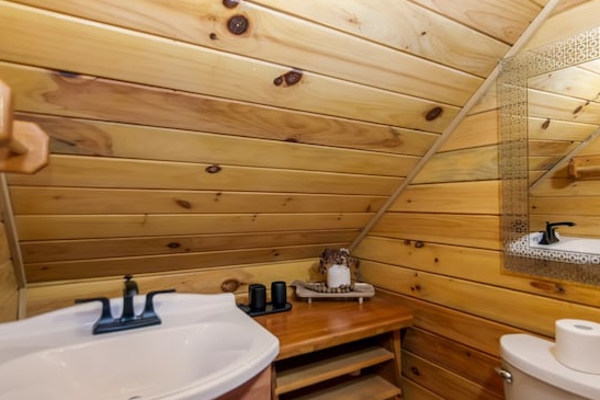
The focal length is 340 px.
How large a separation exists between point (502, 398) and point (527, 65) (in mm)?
1093

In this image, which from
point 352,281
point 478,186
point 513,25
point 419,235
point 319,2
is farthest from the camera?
point 352,281

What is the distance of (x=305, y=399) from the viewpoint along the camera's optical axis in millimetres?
1272

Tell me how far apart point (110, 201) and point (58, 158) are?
21 cm

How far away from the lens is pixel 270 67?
2.90 feet

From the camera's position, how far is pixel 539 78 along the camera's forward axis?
3.43 feet

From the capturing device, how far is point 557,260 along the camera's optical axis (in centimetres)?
102

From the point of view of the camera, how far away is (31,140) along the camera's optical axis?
0.69 meters

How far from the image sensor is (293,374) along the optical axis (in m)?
1.23

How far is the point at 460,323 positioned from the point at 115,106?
1.34 m

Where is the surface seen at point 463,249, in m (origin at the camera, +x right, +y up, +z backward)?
(0.61, -0.19, -1.28)

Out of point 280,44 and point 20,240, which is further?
point 20,240

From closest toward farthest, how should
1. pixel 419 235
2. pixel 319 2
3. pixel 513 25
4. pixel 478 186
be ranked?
pixel 319 2 → pixel 513 25 → pixel 478 186 → pixel 419 235

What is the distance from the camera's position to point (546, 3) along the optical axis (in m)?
0.97

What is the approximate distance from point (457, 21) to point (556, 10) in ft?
1.00

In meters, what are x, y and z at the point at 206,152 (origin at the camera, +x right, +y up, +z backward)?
(-0.28, 0.14, -1.04)

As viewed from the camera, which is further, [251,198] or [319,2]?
[251,198]

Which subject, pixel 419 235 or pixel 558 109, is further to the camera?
pixel 419 235

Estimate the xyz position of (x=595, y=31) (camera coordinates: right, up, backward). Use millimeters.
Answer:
(794, 454, -917)

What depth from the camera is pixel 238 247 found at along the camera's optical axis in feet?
4.90

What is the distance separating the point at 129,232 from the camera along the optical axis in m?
1.20

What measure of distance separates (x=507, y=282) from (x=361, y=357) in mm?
607

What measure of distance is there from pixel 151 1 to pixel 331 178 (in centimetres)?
83
